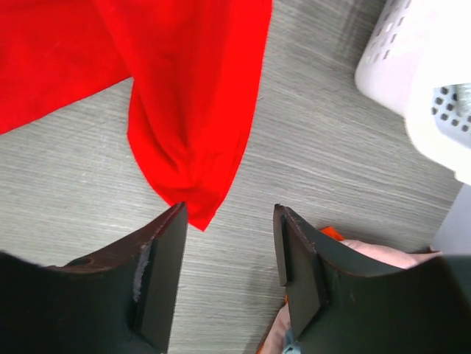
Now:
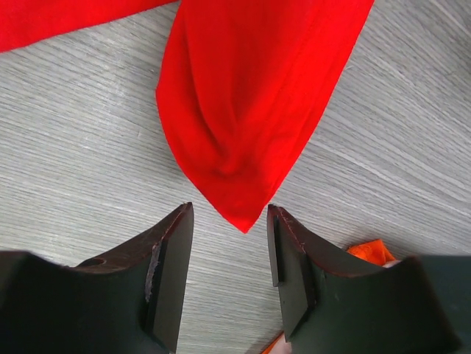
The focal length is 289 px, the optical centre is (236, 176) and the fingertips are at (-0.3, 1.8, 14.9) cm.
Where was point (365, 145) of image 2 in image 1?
[291, 150]
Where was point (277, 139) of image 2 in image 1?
[219, 154]
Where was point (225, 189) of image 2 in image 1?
[186, 199]
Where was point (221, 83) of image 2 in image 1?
[171, 122]
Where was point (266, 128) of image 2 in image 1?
[209, 148]
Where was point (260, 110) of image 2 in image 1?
[202, 136]
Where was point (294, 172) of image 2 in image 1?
[241, 179]
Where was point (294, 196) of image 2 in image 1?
[246, 198]
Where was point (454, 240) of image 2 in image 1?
[395, 218]
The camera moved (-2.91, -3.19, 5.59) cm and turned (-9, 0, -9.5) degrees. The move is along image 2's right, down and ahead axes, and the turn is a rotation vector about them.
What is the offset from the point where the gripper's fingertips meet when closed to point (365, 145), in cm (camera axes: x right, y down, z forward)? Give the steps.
In image 1: (291, 150)
Lens distortion: small
With the camera's turn undone = (291, 150) rotated by (9, 0, 9.5) degrees = (300, 113)
Shift in x = 300 - 365 = -65 px
Pixels from centre = 300 - 236 = 64 px
Depth = (focal length * move right - pixels from centre * move ahead) / shift = (289 * (-2.91) - 64 * 5.59) / (-65) = (-840.99 - 357.76) / (-65) = -1198.75 / (-65) = 18.4 cm
Right of the camera = (x - centre x) * depth / focal length = (365 - 236) * 18.4 / 289 = 8.2 cm
Down from the camera = (y - centre y) * depth / focal length = (145 - 176) * 18.4 / 289 = -2.0 cm
Offset = (right, down, depth) - fingertips = (8.2, -2.0, 18.4) - (-0.3, 1.8, 14.9) = (8.5, -3.8, 3.5) cm
Is that point where the fingertips would close? no
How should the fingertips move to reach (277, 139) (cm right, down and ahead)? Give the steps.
In image 1: (219, 154)
Lens distortion: small
With the camera's turn undone = (219, 154) rotated by (9, 0, 9.5) degrees = (226, 105)
Shift in x = 226 - 277 = -51 px
Pixels from centre = 226 - 236 = -10 px
Depth = (focal length * move right - pixels from centre * move ahead) / shift = (289 * (-2.91) - (-10) * 5.59) / (-51) = (-840.99 - (-55.9)) / (-51) = -785.09 / (-51) = 15.4 cm
Right of the camera = (x - centre x) * depth / focal length = (277 - 236) * 15.4 / 289 = 2.2 cm
Down from the camera = (y - centre y) * depth / focal length = (139 - 176) * 15.4 / 289 = -2.0 cm
Offset = (right, down, depth) - fingertips = (2.2, -2.0, 15.4) - (-0.3, 1.8, 14.9) = (2.5, -3.8, 0.5) cm
Is that point where the fingertips would close? no
